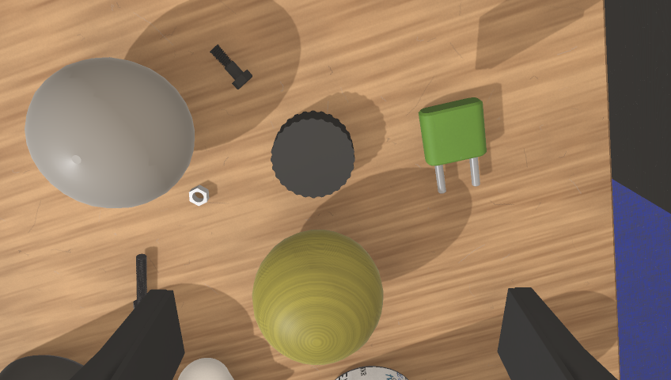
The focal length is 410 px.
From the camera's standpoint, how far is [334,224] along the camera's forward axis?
24.6 cm

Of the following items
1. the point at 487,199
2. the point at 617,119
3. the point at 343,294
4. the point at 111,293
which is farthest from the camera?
the point at 617,119

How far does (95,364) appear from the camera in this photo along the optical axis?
0.308 ft

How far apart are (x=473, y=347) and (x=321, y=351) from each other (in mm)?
142

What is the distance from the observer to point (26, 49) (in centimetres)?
20.3

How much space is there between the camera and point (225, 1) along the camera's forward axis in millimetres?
197

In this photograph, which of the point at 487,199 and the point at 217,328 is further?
the point at 217,328

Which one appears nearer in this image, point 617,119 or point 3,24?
point 3,24

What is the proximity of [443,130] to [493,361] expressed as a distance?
183 mm

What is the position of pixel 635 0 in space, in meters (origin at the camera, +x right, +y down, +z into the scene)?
(0.485, -0.306, 0.668)

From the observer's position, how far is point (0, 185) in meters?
0.232

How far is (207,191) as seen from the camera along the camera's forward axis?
9.19 inches

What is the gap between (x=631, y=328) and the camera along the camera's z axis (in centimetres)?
122.0

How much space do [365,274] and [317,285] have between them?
0.026 meters

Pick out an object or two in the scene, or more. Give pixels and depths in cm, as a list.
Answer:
- plug [453, 136]: 21.2 cm
- bolt [231, 67]: 20.2 cm
- cap [312, 154]: 21.1 cm
- ball [317, 297]: 18.9 cm
- nut [197, 199]: 23.5 cm

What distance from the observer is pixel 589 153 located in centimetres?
23.2

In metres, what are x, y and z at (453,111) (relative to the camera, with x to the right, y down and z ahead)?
(0.059, -0.039, 0.206)

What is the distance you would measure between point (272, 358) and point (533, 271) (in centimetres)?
18.4
